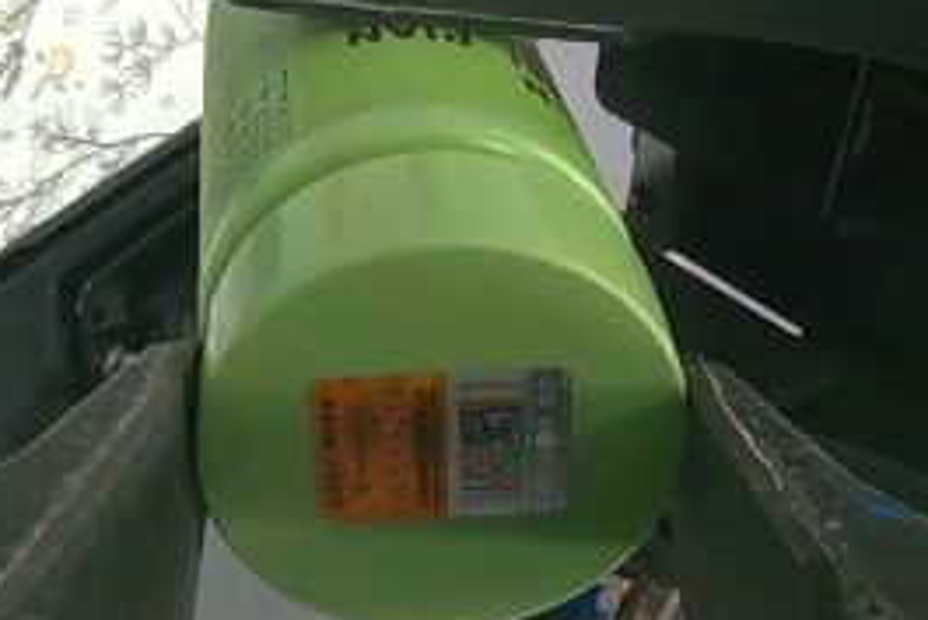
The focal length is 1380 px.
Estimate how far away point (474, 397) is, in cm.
13.1
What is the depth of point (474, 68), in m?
0.159
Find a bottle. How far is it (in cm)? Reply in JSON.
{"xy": [439, 394], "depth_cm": 13.1}
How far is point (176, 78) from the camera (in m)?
0.453
